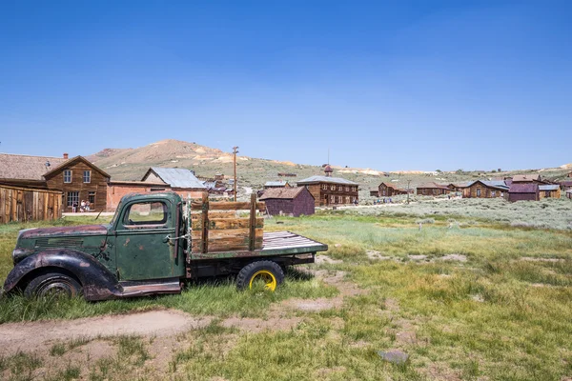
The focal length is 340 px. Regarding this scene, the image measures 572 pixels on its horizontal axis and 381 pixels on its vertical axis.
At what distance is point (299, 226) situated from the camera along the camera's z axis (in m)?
26.2

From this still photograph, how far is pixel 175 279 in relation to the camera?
22.6 feet

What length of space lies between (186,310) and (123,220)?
2.12 meters

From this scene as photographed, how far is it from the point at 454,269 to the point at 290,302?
6332 mm

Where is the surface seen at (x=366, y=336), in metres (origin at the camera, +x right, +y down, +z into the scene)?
(1.29, 2.35, 5.45)

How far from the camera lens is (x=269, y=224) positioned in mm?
28000

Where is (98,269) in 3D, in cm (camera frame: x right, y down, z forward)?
(-346, 145, 627)

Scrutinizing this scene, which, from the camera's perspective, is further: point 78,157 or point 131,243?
point 78,157

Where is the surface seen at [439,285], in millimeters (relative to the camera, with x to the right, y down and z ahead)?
(3807, 2360, 8445)

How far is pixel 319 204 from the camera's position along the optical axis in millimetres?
60625

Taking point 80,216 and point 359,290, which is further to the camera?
point 80,216

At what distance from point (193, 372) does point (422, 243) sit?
15204 mm

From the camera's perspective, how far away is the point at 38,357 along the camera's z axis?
4555 mm

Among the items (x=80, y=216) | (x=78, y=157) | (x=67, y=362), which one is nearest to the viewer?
(x=67, y=362)

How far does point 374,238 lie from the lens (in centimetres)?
1848

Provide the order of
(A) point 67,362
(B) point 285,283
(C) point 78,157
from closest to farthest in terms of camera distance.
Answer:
(A) point 67,362 < (B) point 285,283 < (C) point 78,157

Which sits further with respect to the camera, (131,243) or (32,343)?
(131,243)

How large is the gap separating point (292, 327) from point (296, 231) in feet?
53.8

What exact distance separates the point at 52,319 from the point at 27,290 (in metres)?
0.80

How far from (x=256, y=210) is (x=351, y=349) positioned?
338 centimetres

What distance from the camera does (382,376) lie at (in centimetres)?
418

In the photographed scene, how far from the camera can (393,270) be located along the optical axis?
10719mm

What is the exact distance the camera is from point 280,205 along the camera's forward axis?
42.4 m
